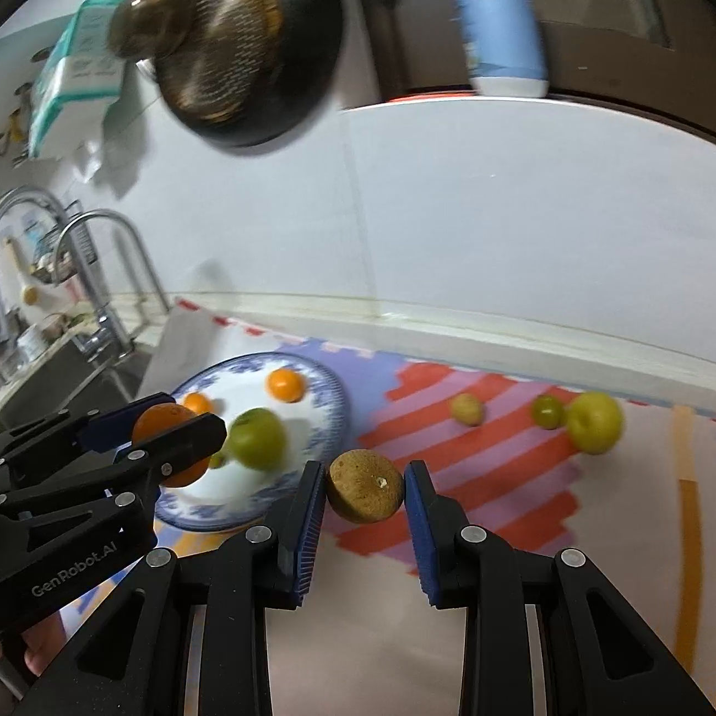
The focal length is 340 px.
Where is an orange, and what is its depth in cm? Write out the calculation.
Pixel: (284, 384)
Endpoints: (285, 368), (285, 402)
Size in pixels = 402 - 368 = 34 px
Actual size ~ 3.2 cm
Depth = focal length * actual size / size in pixels = 340 * 3.2 / 34 = 32.0 cm
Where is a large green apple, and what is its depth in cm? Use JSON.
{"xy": [594, 421], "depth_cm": 20.1}
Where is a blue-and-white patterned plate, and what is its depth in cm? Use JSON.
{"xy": [232, 495], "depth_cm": 24.2}
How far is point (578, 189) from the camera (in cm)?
17.6
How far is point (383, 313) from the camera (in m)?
0.33
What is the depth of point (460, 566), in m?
0.07
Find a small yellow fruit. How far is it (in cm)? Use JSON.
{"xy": [465, 406], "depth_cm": 26.2}
